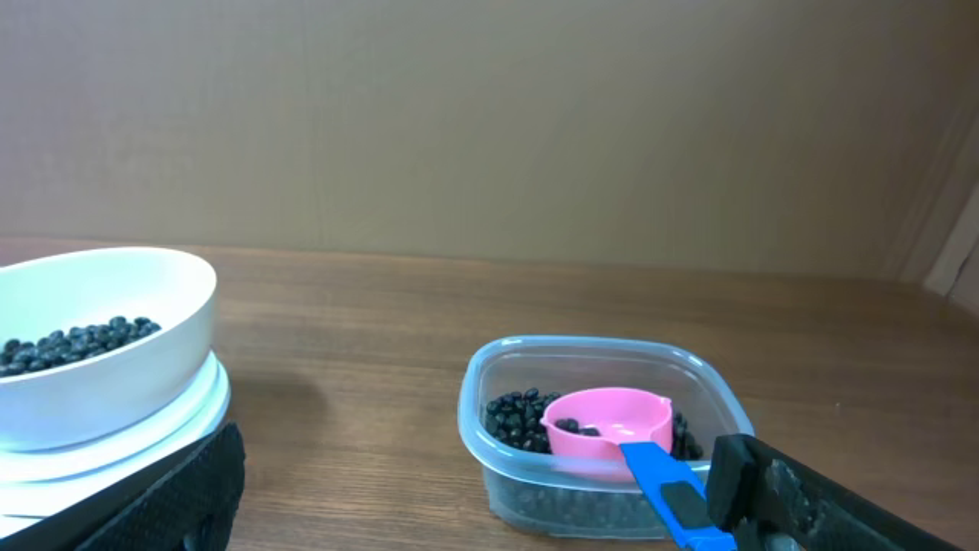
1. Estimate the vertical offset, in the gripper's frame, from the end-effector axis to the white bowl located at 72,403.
Down by 3.8 inches.
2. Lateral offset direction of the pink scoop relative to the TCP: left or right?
Right.
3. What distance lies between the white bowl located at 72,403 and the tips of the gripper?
10.6 inches.
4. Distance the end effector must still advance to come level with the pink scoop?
7.2 inches.
